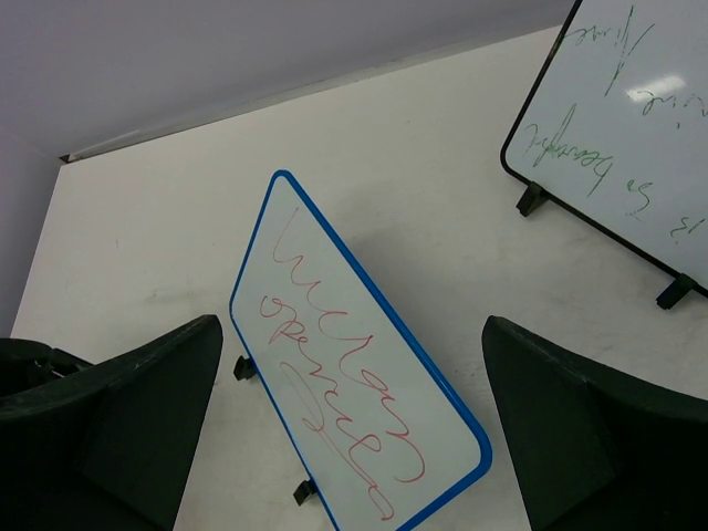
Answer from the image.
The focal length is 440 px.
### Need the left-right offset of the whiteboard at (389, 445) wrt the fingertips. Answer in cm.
Right by 3.1 cm.

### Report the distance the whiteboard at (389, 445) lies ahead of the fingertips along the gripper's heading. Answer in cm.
2.1 cm.

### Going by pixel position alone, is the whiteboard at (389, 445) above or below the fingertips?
Below.

